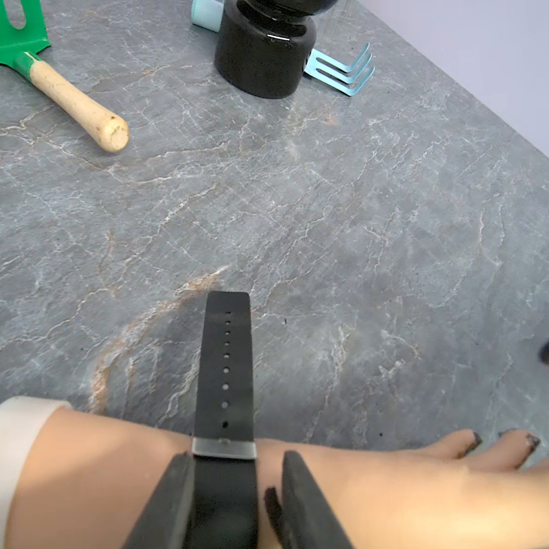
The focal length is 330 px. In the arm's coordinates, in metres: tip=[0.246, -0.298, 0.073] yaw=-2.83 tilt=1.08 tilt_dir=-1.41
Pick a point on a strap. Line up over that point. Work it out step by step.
Strap: at (224, 536)
Spot straight below the gripper: (231, 471)
Error right in the image ≈ -0.005 m
Error up in the image ≈ -0.014 m
Image right, in the arm's axes = (cos(yaw), sin(yaw)) = (cos(-2.83), sin(-2.83)) = (-0.952, -0.307)
Image up, in the arm's axes = (-sin(yaw), cos(yaw)) = (0.307, -0.952)
Move = error right × image right + error up × image up = -0.005 × (-0.952, -0.307) + (-0.014) × (0.307, -0.952) = (0.000, 0.015) m
Target = tip + move = (0.246, -0.298) + (0.000, 0.015) = (0.246, -0.283) m
Length of the move = √(0.000² + 0.015²) = 0.015 m
Lined up before moving (within 0.02 m)? 0.015 < 0.02, so yes
